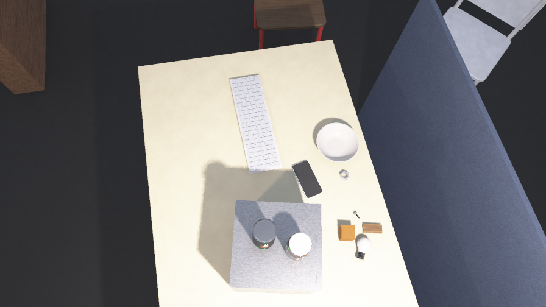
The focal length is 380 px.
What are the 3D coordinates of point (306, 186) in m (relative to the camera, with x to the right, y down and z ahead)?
(0.127, 0.127, 1.469)

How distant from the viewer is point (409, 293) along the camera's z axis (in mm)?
1347

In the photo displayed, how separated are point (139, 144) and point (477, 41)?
225.4 cm

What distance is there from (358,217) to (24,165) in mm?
2145

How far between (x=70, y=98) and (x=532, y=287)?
2.753m

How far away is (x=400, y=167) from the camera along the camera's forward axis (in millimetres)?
2103

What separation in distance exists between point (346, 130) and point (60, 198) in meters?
1.839

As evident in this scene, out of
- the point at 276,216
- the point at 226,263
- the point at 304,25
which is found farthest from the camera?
the point at 304,25

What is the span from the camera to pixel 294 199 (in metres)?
1.456

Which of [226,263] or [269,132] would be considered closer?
[226,263]

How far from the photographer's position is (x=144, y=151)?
98.75 inches

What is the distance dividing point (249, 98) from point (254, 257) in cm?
71.8

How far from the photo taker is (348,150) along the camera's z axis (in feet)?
5.031

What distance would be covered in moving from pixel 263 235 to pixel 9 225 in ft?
6.593

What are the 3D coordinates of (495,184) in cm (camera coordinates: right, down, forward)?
(79.4, 11.0, 136.8)

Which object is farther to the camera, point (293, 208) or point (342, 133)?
point (342, 133)

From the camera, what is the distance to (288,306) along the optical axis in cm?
131.1

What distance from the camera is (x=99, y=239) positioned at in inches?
89.91

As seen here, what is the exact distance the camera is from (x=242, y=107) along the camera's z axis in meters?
1.576

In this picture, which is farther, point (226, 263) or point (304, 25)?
point (304, 25)

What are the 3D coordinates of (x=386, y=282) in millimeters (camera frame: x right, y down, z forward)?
(402, 455, 1357)

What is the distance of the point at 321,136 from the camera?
1.533 metres

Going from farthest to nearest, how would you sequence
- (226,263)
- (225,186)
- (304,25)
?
(304,25)
(225,186)
(226,263)
